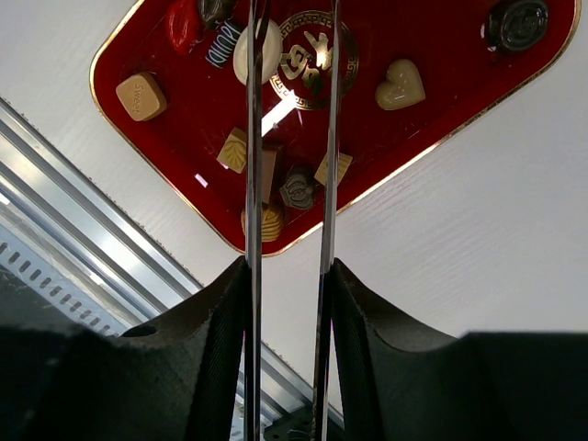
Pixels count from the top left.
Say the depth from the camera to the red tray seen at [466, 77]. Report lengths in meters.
0.206 meters
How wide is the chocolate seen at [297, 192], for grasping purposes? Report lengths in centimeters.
2.2 centimeters
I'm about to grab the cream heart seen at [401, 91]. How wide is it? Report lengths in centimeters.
2.5 centimeters
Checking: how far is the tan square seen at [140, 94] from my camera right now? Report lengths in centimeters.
22.2 centimeters
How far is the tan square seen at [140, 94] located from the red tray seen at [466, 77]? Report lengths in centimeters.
19.6 centimeters
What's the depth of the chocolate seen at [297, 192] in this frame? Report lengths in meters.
0.233 meters
